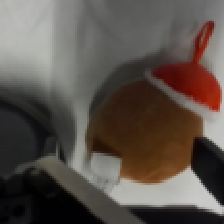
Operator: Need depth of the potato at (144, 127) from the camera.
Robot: 21.2cm
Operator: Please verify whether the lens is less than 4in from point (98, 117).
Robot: No
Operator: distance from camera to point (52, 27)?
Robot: 24.4cm
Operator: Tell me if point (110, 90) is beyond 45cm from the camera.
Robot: No
